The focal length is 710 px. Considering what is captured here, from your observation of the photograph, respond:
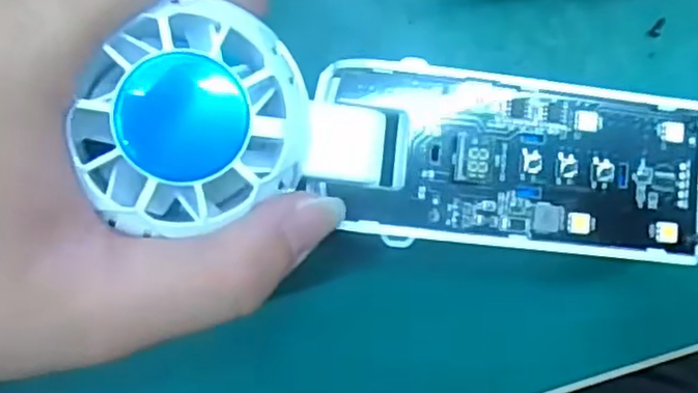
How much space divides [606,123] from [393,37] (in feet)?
0.221

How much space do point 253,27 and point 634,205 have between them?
11.2cm

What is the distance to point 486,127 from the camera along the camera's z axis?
187mm

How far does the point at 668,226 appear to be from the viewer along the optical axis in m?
0.193

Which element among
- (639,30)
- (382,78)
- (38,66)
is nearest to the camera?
(38,66)

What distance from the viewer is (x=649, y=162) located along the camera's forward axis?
0.193 meters

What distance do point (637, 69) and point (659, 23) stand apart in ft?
0.054

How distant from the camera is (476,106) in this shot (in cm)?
18.7

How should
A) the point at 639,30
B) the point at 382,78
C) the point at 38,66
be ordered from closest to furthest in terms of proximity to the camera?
the point at 38,66 < the point at 382,78 < the point at 639,30

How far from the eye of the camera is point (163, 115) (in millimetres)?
151

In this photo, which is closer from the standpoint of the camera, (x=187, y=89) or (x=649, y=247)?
(x=187, y=89)

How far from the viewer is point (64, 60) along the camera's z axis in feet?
0.455

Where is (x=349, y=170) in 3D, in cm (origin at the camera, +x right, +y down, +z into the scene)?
(0.0, -0.7, 18.6)

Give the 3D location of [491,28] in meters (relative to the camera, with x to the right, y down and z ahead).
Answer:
(0.044, -0.052, 0.216)

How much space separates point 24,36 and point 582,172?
0.452ft

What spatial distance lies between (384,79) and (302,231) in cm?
4.7

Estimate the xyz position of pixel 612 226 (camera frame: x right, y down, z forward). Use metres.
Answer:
(0.071, 0.008, 0.192)

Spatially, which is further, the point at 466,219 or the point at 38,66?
the point at 466,219

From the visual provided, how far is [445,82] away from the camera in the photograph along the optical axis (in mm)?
185

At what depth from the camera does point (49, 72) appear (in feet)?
0.450

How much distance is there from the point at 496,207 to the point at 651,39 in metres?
0.083

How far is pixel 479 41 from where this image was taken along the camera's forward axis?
0.710ft

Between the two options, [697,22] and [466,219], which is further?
[697,22]
